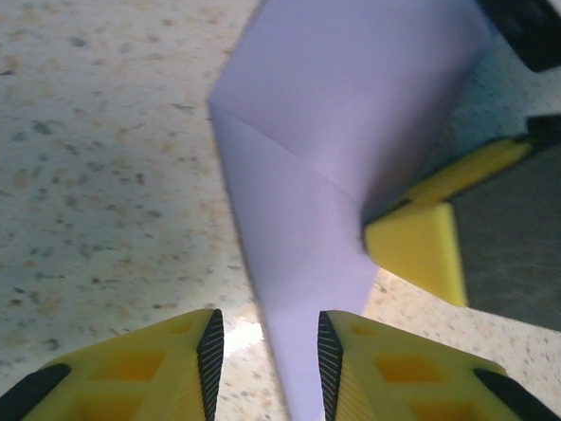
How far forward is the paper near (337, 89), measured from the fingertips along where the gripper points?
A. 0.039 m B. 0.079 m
B
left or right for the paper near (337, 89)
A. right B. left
A
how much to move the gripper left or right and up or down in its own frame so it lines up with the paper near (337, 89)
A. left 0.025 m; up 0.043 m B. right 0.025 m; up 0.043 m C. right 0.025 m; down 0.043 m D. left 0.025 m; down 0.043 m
B
